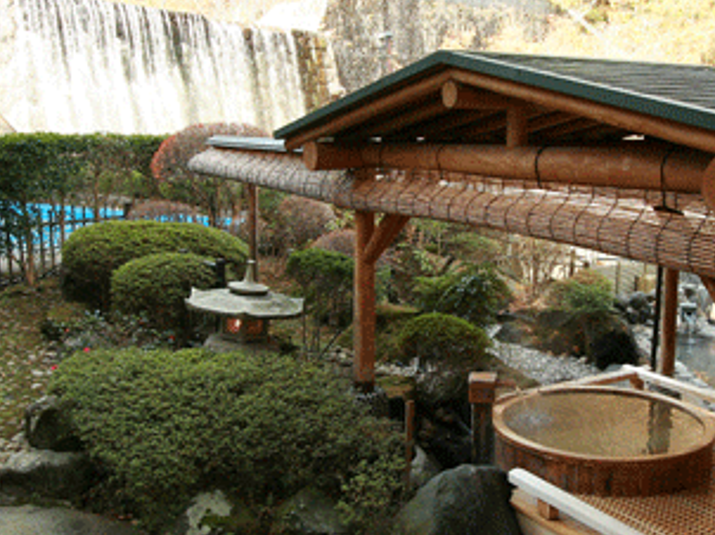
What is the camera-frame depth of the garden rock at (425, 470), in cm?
572.9
